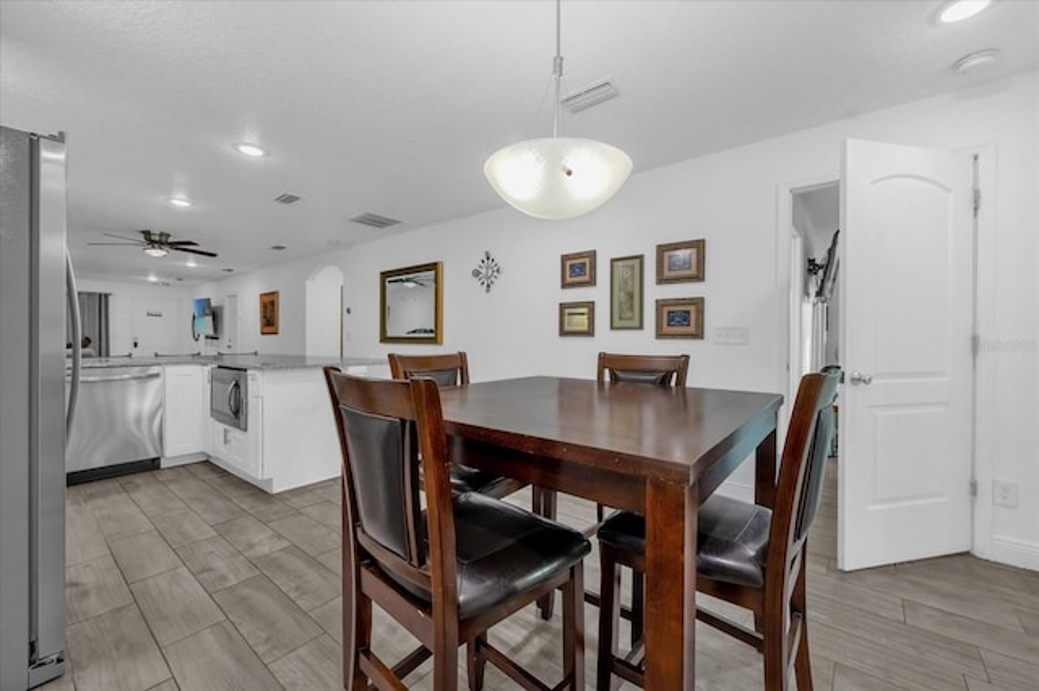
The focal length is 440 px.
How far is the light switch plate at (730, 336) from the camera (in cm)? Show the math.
Endpoints: (712, 335), (749, 335)
True span ≈ 25.1 cm
Apparent span = 749 - 712 = 37 px
Distance from the camera = focal length * true span / apparent span = 440 * 25.1 / 37 = 298.5 cm
